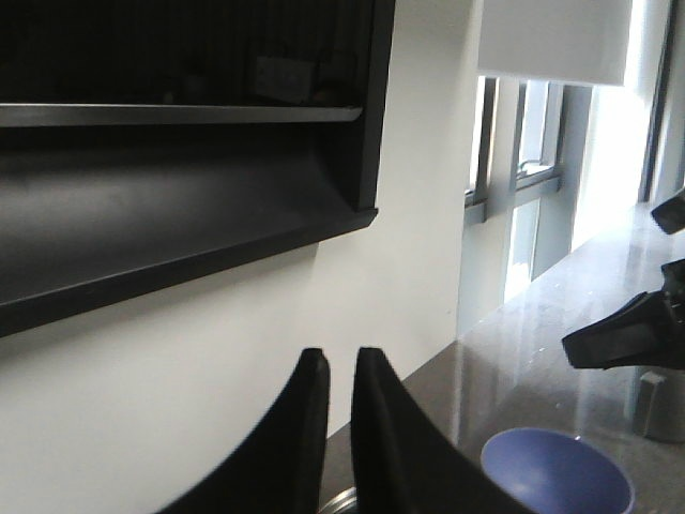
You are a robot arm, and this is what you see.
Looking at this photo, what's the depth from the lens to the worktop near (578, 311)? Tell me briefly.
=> Approximately 1.096 metres.
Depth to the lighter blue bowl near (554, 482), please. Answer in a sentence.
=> It's about 0.601 metres away.
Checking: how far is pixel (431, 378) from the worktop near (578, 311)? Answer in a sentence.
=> That's roughly 0.440 metres.
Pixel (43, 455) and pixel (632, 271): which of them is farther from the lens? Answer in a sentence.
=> I'd go with pixel (632, 271).
